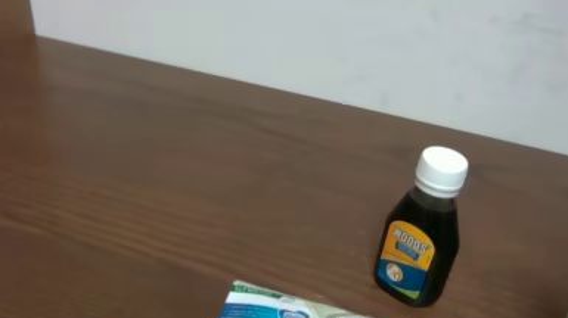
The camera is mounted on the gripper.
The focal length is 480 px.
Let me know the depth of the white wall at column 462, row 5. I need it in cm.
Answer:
It's 52.5 centimetres away.
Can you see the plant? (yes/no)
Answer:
no
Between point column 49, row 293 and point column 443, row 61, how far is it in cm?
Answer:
I'd say 46.2 centimetres.
